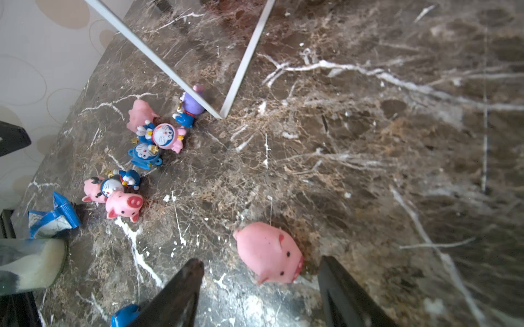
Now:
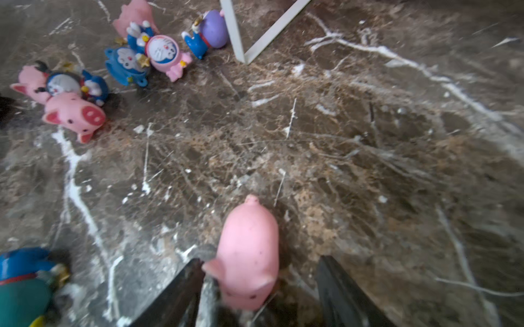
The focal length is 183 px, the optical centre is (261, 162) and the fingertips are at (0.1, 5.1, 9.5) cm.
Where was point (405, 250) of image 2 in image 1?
[372, 232]
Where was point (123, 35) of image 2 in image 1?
[136, 132]
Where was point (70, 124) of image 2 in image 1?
[123, 213]
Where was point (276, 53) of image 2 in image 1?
[243, 99]
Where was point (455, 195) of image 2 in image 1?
[404, 173]
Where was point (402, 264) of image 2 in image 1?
[372, 243]
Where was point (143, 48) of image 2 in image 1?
[151, 140]
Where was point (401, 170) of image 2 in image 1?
[357, 165]
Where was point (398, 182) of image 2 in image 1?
[356, 177]
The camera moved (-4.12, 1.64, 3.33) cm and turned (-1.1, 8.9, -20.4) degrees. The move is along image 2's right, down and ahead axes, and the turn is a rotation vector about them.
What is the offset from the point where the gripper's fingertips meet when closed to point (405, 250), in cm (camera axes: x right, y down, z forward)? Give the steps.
In image 1: (372, 232)
Lens distortion: small
Without the rotation = (372, 232) rotated by (1.1, -8.9, 20.4) degrees = (309, 251)
Parallax in x = 309 - 405 = -96 px
Pixels from centre = 309 - 261 = 48 px
Depth = (focal length * move right - pixels from centre * move ahead) / parallax = (183 * (-4.12) - 48 * 3.33) / (-96) = (-753.96 - 159.84) / (-96) = -913.8 / (-96) = 9.5 cm
Right of the camera: about 7.5 cm
Down from the camera: about 4.3 cm
From the fingertips = (right, down, depth) - fingertips = (7.5, 4.3, 9.5) - (0.1, 5.1, 9.5) = (7.4, -0.8, 0.0) cm
Is that point where the fingertips would close? no
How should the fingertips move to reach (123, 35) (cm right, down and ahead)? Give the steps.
In image 1: (136, 132)
Lens distortion: small, but non-square pixels can throw off triangulation
Estimated depth: about 19.8 cm
Right of the camera: about -14.9 cm
Down from the camera: about -12.8 cm
From the fingertips = (right, down, depth) - fingertips = (-14.9, -12.8, 19.8) - (0.1, 5.1, 9.5) = (-15.0, -17.9, 10.3) cm
Is that point where the fingertips would close? no
